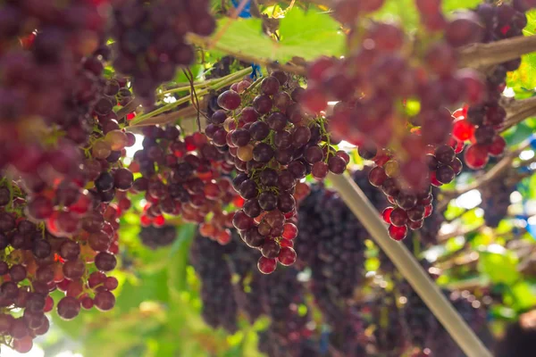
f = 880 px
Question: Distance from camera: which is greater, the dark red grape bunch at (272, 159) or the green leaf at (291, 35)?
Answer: The dark red grape bunch

